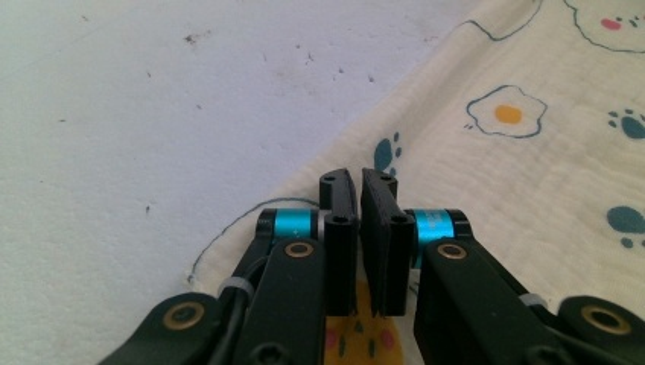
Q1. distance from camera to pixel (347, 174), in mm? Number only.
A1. 99

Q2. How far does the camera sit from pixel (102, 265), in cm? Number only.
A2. 10.6

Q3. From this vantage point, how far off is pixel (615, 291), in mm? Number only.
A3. 89

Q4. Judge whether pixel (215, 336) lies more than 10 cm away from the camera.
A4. no

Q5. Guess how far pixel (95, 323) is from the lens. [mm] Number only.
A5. 98

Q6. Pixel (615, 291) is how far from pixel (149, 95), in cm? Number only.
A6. 17.6

